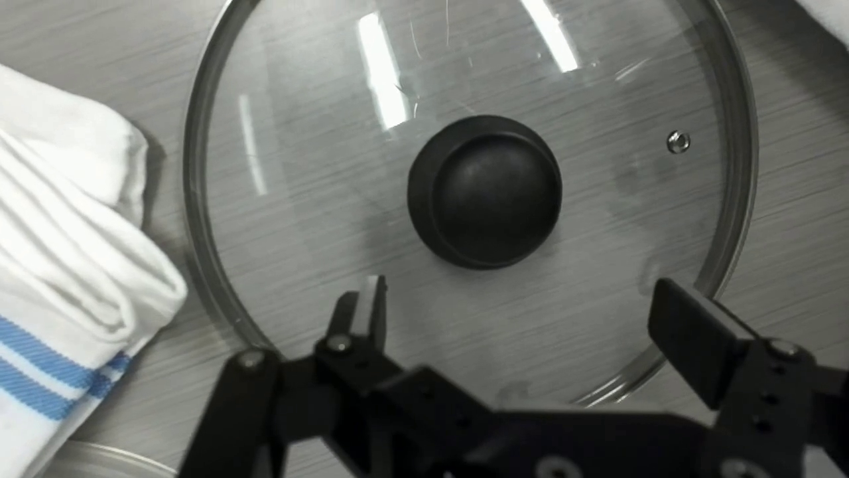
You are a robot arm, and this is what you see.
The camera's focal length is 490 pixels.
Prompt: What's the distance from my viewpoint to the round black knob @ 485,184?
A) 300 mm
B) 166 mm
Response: B

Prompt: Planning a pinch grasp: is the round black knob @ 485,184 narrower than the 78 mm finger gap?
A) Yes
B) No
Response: A

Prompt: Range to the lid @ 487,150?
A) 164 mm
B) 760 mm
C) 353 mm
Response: A

